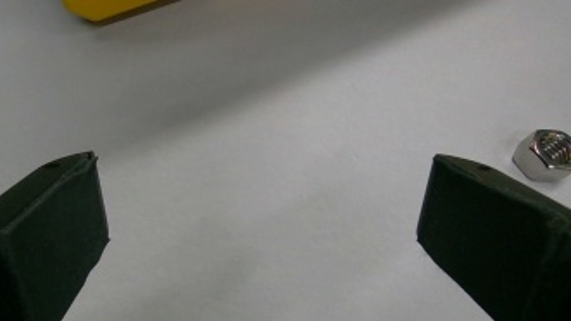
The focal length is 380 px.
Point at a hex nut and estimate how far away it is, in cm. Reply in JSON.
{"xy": [547, 156], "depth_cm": 16.3}
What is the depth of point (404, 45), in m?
0.21
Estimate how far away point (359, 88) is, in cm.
19.2
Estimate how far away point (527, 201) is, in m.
0.07
